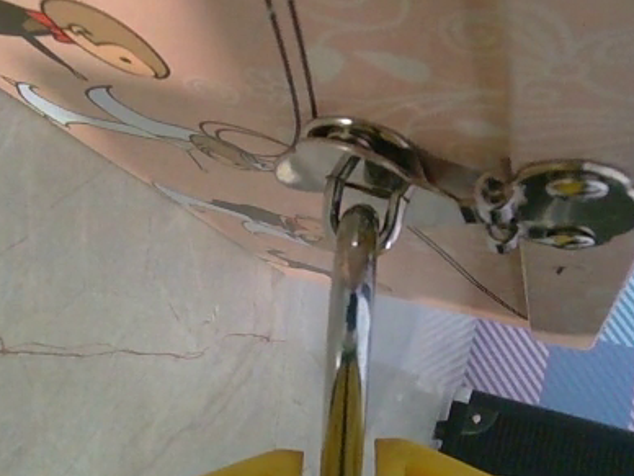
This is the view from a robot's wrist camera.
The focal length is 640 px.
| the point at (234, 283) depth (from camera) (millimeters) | 161 |
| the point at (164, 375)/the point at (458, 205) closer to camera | point at (458, 205) |
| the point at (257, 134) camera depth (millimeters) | 78 |
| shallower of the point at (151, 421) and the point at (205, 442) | point at (151, 421) |
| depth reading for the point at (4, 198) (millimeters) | 93 |
